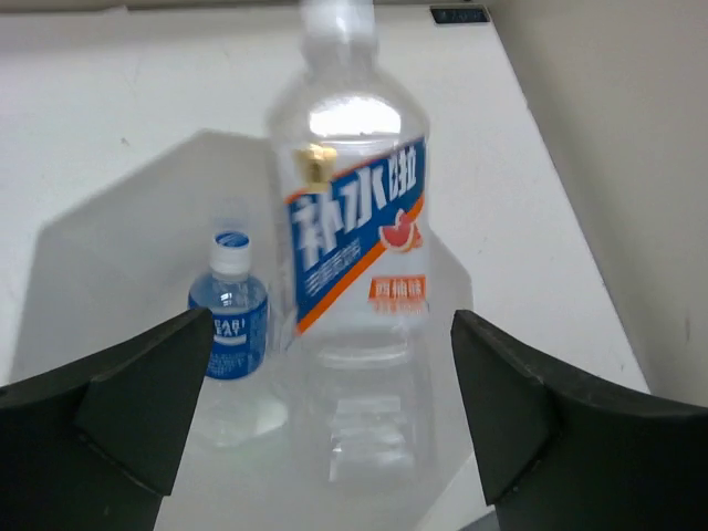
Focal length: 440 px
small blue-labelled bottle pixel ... (x=229, y=321)
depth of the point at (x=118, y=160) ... 475 mm
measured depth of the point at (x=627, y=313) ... 666 mm
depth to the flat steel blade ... not in the image
